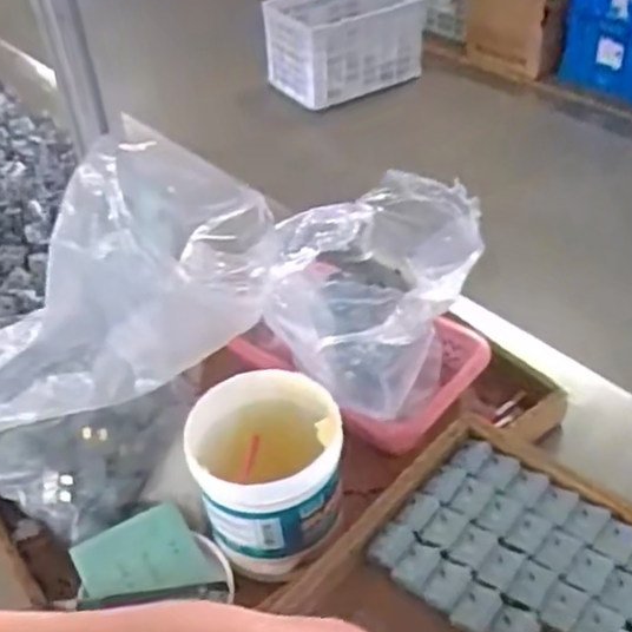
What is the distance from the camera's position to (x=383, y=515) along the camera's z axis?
0.57 m

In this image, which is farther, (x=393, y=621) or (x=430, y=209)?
(x=430, y=209)

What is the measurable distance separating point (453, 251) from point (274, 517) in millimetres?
296

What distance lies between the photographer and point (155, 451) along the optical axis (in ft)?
2.42

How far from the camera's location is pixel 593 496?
561mm

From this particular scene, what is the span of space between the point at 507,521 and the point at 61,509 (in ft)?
1.23

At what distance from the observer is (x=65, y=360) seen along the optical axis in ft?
2.15

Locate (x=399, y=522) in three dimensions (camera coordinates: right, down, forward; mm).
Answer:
(60, 150, 572)

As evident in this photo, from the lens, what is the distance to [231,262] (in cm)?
72.1

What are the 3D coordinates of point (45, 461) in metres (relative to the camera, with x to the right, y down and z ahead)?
(-0.235, 0.126, 0.686)

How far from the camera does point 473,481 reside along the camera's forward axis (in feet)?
1.91

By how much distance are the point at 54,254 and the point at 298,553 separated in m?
0.30

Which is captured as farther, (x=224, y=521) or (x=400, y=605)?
(x=224, y=521)

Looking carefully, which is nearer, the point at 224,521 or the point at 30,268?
the point at 224,521

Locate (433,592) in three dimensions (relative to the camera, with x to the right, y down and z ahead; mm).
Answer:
(79, 186, 528)

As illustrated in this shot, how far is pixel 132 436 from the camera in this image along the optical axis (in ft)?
2.38

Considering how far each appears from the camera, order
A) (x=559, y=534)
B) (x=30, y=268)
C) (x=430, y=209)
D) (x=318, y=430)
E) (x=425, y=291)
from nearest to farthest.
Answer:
(x=559, y=534)
(x=318, y=430)
(x=425, y=291)
(x=430, y=209)
(x=30, y=268)

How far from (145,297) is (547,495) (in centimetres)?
33.2

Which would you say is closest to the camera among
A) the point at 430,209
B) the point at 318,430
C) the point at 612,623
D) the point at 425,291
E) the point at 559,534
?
the point at 612,623

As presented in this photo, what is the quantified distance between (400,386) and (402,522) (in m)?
0.17

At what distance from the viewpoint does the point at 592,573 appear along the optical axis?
52.2cm

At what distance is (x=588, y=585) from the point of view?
0.52m

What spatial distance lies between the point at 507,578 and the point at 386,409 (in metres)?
0.22
